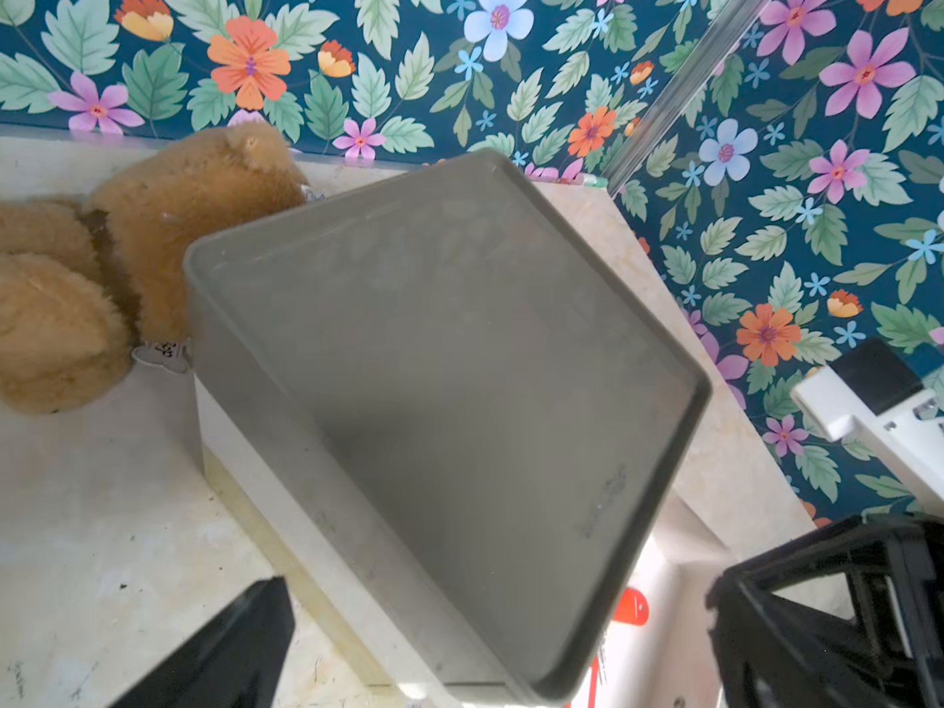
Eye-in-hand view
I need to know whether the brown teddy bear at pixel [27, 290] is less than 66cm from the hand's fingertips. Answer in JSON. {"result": true}
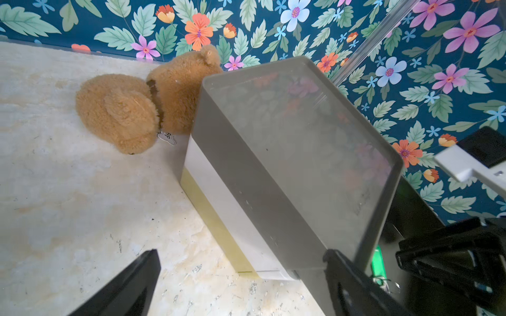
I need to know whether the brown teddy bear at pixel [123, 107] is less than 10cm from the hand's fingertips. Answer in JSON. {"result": false}
